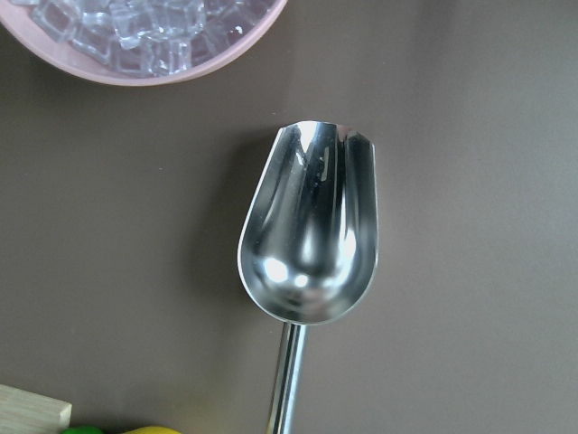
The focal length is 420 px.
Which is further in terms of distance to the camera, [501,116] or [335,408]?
[335,408]

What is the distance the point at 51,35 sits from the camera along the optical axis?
245mm

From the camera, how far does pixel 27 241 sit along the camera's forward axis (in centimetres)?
34.8

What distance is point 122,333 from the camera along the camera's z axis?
352 millimetres

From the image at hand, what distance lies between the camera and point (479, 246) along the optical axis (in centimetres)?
32.5

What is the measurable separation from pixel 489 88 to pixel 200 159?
0.23 m

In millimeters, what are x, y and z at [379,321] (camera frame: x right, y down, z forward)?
(72, 85, 337)

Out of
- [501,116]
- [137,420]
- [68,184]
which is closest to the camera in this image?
[501,116]

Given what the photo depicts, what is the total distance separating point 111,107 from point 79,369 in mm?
224

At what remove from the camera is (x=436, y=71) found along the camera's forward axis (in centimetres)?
31.1

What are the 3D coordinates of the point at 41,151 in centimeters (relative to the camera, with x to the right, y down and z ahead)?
(-20.2, -5.2, 33.8)

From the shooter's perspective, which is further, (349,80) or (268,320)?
(268,320)

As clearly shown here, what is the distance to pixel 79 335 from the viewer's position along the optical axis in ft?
1.17

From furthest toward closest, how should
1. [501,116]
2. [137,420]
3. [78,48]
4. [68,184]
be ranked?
1. [137,420]
2. [68,184]
3. [501,116]
4. [78,48]

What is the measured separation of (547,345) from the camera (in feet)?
1.09

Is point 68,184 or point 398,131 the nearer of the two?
point 398,131

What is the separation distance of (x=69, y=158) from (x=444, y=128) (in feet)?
0.97

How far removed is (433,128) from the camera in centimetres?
31.6

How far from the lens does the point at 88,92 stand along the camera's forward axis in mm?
329

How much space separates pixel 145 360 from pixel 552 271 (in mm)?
337

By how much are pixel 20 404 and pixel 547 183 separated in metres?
0.47

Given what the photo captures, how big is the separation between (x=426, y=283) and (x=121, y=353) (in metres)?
0.26

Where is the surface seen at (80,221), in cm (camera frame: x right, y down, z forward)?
(-17.2, 0.5, 34.3)
